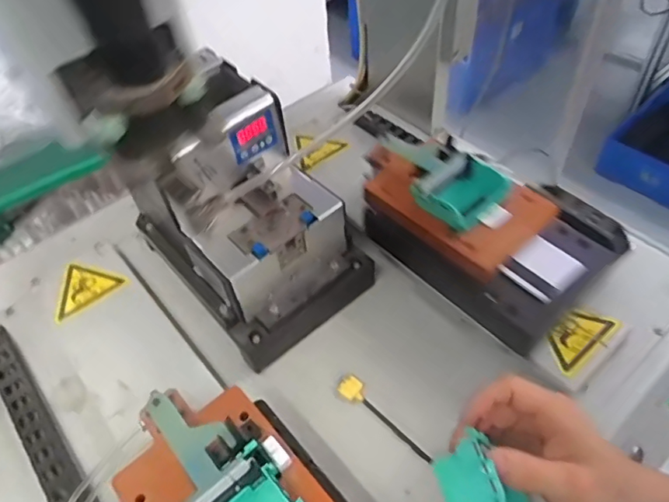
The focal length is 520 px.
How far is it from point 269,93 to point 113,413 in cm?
30.5

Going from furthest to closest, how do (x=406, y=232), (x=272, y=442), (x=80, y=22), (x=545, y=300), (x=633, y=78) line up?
(x=633, y=78) → (x=406, y=232) → (x=545, y=300) → (x=272, y=442) → (x=80, y=22)

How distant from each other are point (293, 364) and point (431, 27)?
1.312 ft

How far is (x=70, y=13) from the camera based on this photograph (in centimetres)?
24.1

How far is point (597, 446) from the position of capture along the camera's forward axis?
0.345 metres

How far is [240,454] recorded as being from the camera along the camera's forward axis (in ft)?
1.047

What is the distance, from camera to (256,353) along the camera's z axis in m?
0.461

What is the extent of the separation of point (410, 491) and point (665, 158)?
1726 mm

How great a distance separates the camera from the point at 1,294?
56.4cm

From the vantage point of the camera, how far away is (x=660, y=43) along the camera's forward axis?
198.2 cm

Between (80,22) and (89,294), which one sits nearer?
(80,22)

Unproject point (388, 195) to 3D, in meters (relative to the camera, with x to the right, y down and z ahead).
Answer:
(0.050, -0.052, 0.484)

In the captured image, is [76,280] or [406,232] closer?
[406,232]

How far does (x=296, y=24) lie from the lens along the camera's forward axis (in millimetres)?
842

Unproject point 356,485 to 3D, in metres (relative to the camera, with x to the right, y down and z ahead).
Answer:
(0.017, 0.184, 0.408)

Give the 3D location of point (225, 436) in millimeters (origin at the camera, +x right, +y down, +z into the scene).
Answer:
(-69, 117, 329)

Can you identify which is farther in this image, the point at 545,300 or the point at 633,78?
the point at 633,78

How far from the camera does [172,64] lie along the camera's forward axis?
0.276 m

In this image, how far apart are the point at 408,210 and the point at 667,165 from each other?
1.595m

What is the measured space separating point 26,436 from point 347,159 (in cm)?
48.3

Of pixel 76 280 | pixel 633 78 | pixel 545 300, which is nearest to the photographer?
pixel 545 300

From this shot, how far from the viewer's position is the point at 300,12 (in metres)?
0.814

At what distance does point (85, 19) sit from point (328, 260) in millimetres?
289
